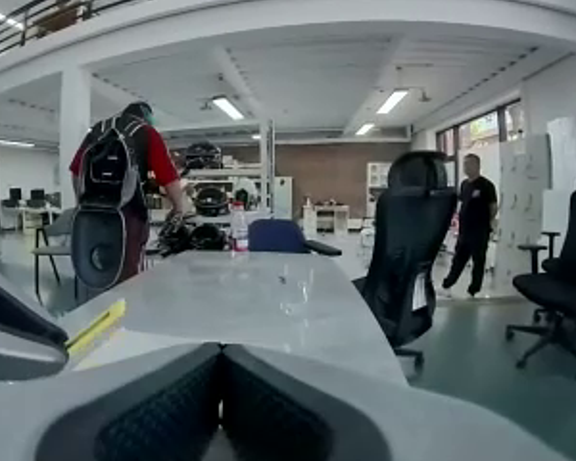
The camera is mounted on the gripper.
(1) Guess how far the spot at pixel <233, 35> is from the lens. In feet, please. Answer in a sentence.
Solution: Looking through the camera, the spot at pixel <233, 35> is about 7.0 ft away.
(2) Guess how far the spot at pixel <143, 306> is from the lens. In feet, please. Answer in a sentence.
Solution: Looking through the camera, the spot at pixel <143, 306> is about 2.1 ft away.
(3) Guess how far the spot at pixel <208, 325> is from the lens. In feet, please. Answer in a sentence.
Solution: Looking through the camera, the spot at pixel <208, 325> is about 1.9 ft away.
